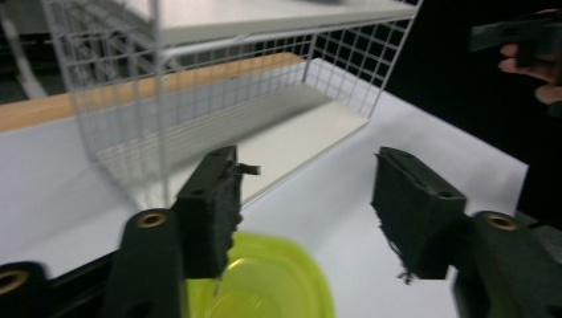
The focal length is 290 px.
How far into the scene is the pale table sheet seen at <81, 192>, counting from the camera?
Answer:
Its depth is about 11.7 inches.
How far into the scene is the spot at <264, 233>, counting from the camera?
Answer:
Its depth is about 11.9 inches.
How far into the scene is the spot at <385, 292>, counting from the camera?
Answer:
Its depth is about 11.0 inches.
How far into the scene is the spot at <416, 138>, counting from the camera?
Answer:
Its depth is about 20.5 inches.
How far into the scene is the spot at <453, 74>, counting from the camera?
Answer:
Its depth is about 40.1 inches.
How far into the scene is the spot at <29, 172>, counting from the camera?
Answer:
Its depth is about 11.8 inches.
